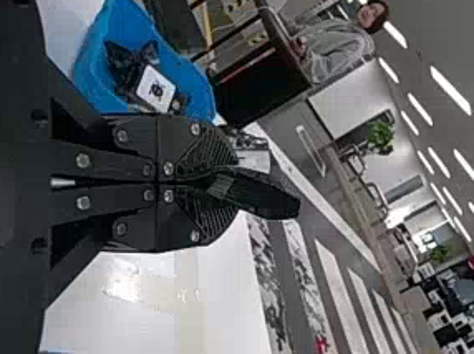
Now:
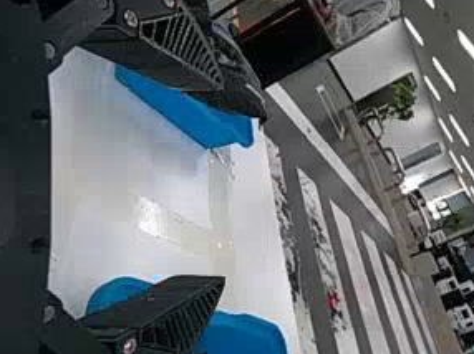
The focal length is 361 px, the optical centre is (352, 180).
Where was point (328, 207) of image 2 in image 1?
[313, 247]
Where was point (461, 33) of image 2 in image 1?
[434, 69]
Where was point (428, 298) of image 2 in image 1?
[422, 337]
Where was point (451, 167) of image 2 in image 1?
[434, 199]
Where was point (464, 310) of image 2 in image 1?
[459, 345]
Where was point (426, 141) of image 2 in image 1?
[408, 174]
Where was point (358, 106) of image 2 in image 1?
[338, 144]
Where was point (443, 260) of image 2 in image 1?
[433, 294]
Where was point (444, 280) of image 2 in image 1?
[436, 315]
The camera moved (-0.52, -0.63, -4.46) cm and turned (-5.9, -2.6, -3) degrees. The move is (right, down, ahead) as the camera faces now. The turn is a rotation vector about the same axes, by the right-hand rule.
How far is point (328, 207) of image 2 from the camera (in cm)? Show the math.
Same point in image 1: (313, 247)
Lens distortion: small
With the camera's turn undone = (313, 247) rotated by (5.9, 2.6, 3) degrees = (327, 207)
Shift in x = 327 - 328 = -1 px, too small to triangulate
Estimated depth ≈ 397.2 cm
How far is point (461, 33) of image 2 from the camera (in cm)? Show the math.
Same point in image 1: (434, 69)
Lens distortion: small
With the camera's turn undone = (434, 69) rotated by (5.9, 2.6, 3) degrees = (462, 30)
Shift in y = 30 - 33 = -3 px, too small to triangulate
Estimated depth ≈ 576.4 cm
